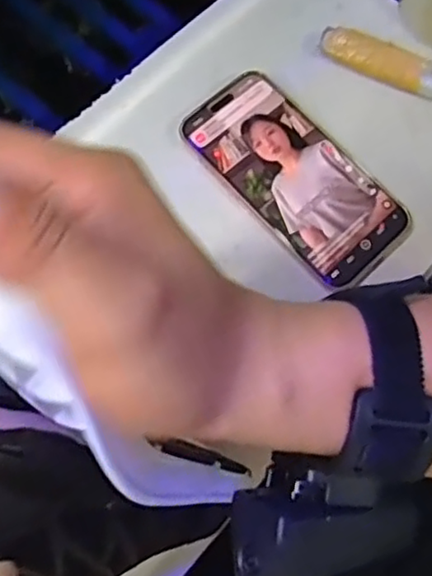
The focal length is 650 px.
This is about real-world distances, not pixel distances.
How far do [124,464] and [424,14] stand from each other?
0.40 m

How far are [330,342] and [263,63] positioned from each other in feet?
1.10

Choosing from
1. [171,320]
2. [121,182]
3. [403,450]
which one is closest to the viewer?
[171,320]

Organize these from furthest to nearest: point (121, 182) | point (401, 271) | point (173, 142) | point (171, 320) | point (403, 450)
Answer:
1. point (173, 142)
2. point (401, 271)
3. point (403, 450)
4. point (121, 182)
5. point (171, 320)

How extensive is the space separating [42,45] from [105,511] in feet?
1.57

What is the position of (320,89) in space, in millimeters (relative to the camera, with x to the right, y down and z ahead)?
(79, -151, 473)

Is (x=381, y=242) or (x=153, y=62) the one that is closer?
(x=381, y=242)

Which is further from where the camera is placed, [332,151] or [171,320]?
[332,151]

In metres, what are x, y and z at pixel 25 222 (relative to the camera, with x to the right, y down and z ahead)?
(-0.043, -0.016, 0.154)

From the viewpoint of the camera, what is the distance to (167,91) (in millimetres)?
485

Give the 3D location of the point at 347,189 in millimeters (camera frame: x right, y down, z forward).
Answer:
(91, -68, 436)

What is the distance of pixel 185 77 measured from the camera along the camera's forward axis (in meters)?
0.49

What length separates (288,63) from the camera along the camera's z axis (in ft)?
1.59

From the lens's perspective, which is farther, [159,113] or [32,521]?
[159,113]

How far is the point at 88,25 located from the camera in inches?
23.33

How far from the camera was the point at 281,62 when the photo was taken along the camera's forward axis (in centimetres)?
48.6

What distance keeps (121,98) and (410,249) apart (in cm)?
23.9

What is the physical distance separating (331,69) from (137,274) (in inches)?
14.11

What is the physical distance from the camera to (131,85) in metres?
0.48

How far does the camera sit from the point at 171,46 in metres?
0.49

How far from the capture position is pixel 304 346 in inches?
8.41

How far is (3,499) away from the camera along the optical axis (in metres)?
0.20

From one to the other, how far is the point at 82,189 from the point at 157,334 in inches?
2.07
